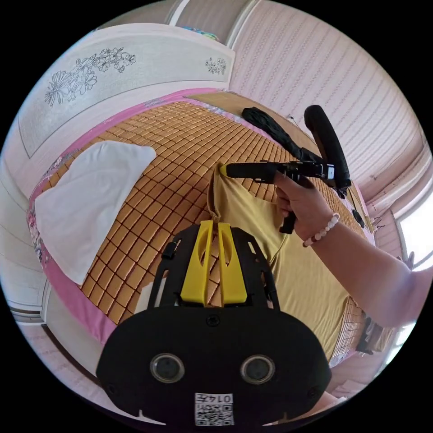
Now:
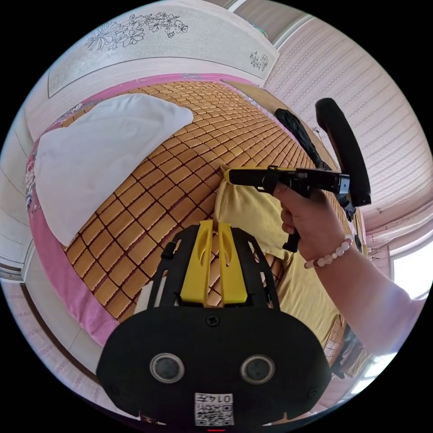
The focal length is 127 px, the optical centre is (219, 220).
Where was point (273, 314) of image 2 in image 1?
on the gripper
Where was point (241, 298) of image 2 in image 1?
on the gripper
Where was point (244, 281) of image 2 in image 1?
on the gripper
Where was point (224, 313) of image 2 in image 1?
on the gripper
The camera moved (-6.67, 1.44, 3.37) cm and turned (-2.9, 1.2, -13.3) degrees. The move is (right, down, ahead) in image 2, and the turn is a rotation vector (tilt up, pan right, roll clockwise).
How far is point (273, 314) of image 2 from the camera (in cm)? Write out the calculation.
Same point in image 1: it moves with the camera, so can't triangulate
Estimated depth ≈ 4.6 cm
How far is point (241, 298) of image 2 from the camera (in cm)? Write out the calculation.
Same point in image 1: it moves with the camera, so can't triangulate
Estimated depth ≈ 6.0 cm
